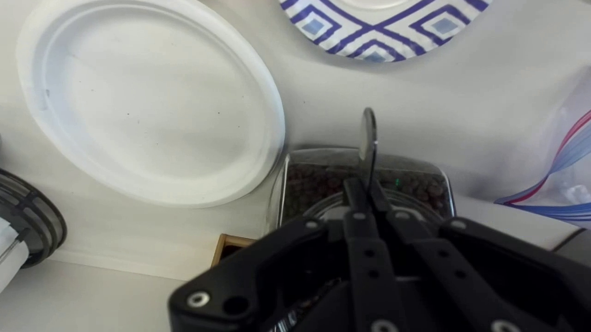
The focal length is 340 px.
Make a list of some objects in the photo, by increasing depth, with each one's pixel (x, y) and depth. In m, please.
1. blue patterned paper plate: [379, 31]; 0.243 m
2. glass jar: [308, 181]; 0.250 m
3. clear plastic zip bag: [550, 172]; 0.275 m
4. white oval plate: [164, 102]; 0.308 m
5. black mesh basket: [22, 205]; 0.377 m

